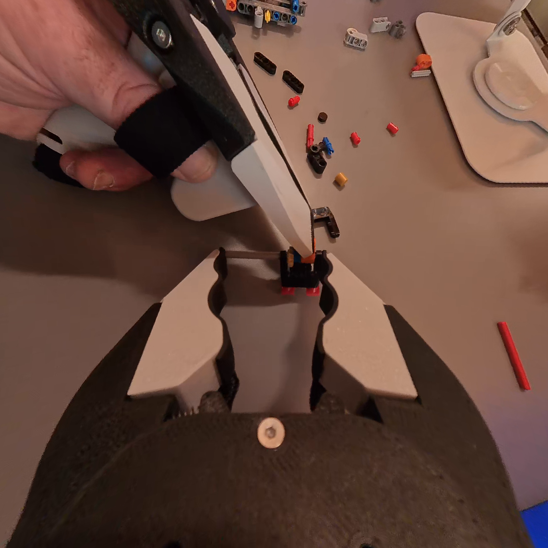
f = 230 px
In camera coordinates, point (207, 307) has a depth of 88 millimeters.
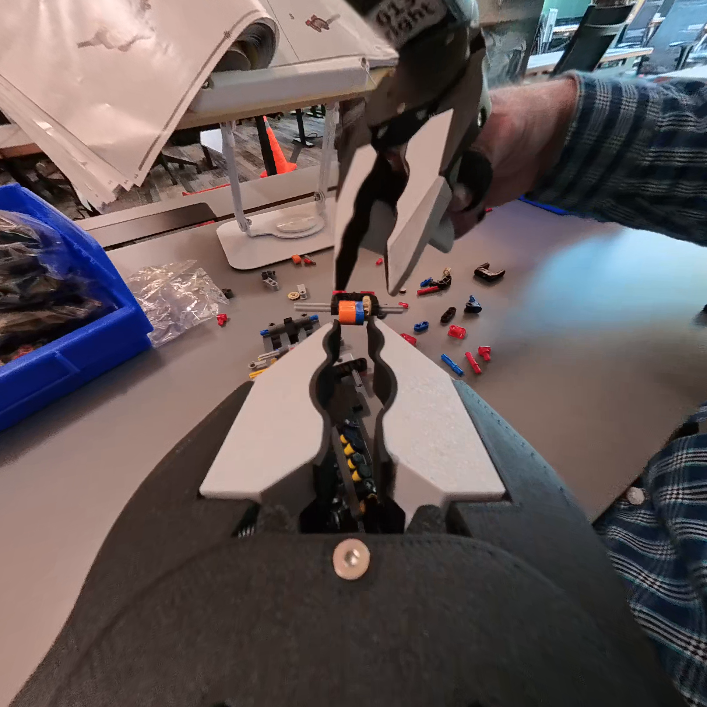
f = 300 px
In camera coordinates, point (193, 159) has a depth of 3693 millimeters.
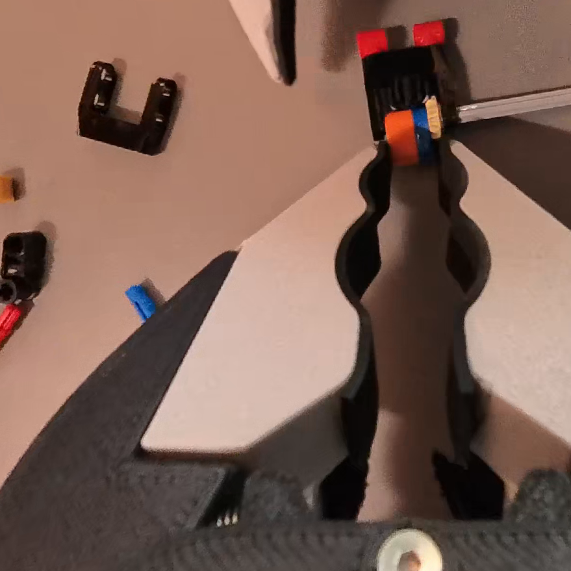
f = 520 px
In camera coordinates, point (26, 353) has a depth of 191 millimeters.
